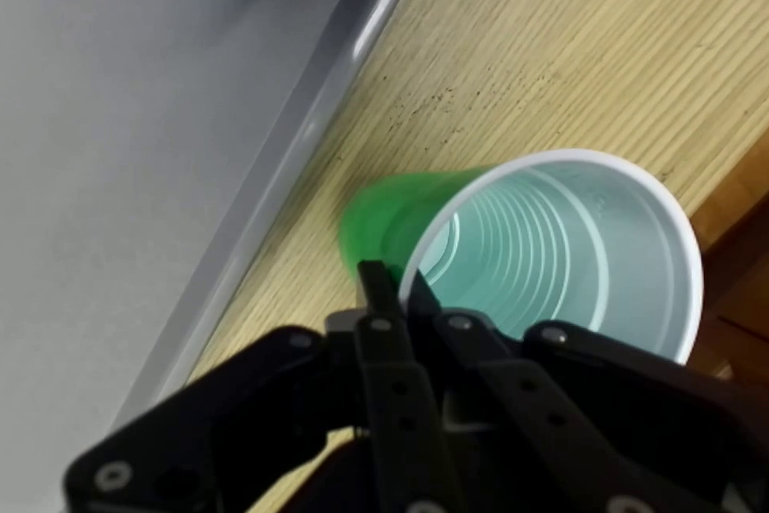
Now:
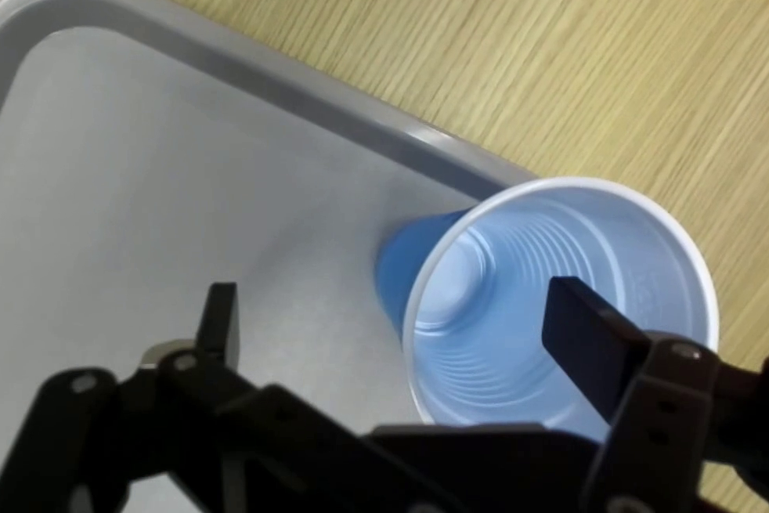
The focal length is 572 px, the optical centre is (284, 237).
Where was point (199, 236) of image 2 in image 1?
out of view
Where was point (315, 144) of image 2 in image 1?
out of view
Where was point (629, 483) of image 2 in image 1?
on the gripper
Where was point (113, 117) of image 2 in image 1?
out of view
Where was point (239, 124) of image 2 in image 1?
out of view
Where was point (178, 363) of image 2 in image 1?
on the gripper
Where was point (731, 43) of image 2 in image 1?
out of view
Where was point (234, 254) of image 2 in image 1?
out of view
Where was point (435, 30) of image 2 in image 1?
out of view
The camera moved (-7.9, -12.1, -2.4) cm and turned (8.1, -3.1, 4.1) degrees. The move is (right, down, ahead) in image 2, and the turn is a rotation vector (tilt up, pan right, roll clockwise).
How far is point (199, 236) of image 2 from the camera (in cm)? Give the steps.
Same point in image 1: out of view, so can't triangulate
Depth by eye ~ 27.3 cm
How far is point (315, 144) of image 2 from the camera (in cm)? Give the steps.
Same point in image 1: out of view, so can't triangulate
Depth by eye ~ 27.0 cm
